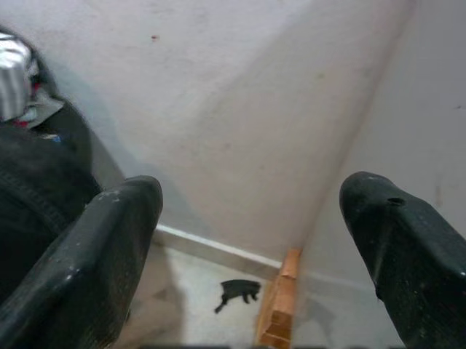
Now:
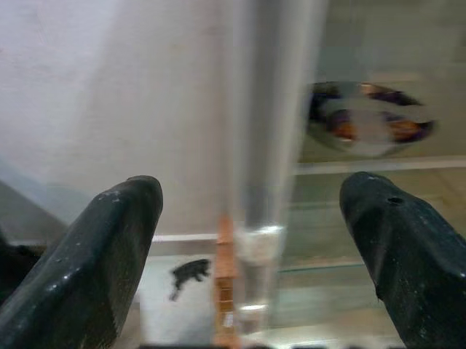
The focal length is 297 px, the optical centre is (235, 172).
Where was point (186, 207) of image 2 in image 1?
[260, 227]
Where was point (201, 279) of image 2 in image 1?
[248, 301]
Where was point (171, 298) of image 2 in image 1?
[215, 310]
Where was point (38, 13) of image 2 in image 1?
[207, 15]
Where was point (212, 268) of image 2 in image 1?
[261, 293]
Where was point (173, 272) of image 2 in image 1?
[223, 283]
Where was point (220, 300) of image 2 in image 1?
[266, 332]
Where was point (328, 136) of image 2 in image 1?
out of view
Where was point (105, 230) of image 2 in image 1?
on the gripper
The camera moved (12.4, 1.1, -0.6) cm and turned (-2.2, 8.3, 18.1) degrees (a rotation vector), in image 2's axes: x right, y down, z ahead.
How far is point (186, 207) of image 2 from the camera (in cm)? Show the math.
In image 1: (260, 227)
Lens distortion: small
Corrected for the turn = (260, 227) rotated by (2.2, -8.3, -18.1) degrees = (231, 212)
Disparity in x = 231 - 186 = 45 px
Pixels from centre = 231 - 235 = -4 px
Depth = (focal length * move right - pixels from centre * move ahead) / disparity = (297 * 12.4 - (-4) * (-0.6)) / 45 = (3682.8 - 2.4) / 45 = 3680.4 / 45 = 81.8 cm
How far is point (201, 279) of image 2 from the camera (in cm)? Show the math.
In image 1: (248, 301)
Lens distortion: small
Corrected for the turn = (248, 301) rotated by (2.2, -8.3, -18.1) degrees = (243, 284)
Disparity in x = 243 - 201 = 42 px
Pixels from centre = 243 - 235 = 8 px
Depth = (focal length * move right - pixels from centre * move ahead) / disparity = (297 * 12.4 - 8 * (-0.6)) / 42 = (3682.8 - (-4.8)) / 42 = 3687.6 / 42 = 87.8 cm
